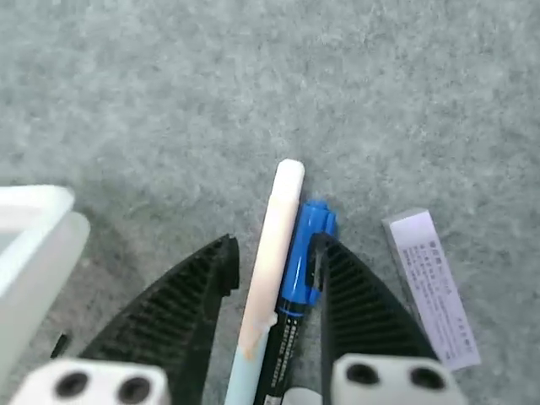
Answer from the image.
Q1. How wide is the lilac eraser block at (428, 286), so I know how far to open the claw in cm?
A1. 1.6 cm

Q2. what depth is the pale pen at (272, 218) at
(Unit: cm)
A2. 14.8 cm

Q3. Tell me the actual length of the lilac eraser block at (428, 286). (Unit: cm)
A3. 6.2 cm

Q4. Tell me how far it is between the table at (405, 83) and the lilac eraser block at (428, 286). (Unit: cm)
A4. 7.8 cm

